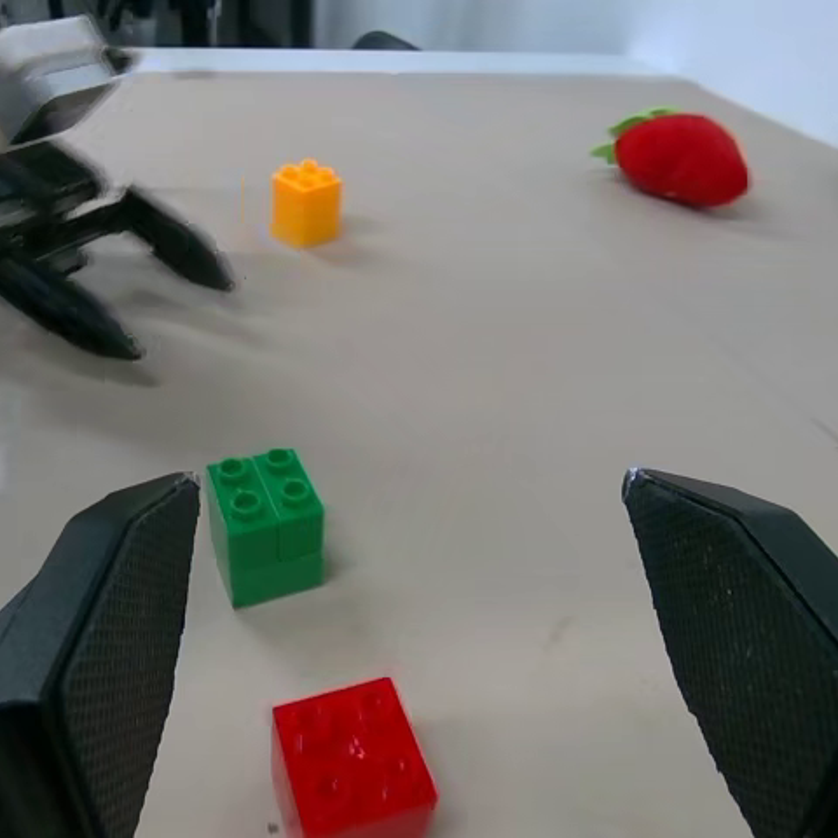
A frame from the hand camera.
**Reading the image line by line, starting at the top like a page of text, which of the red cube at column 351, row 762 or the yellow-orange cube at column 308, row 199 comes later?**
The red cube

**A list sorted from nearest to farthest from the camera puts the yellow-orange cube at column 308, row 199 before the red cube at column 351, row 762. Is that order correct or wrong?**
Wrong

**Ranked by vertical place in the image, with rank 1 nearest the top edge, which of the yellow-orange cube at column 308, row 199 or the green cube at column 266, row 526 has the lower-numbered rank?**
The yellow-orange cube

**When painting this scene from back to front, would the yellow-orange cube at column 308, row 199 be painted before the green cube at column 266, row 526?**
Yes

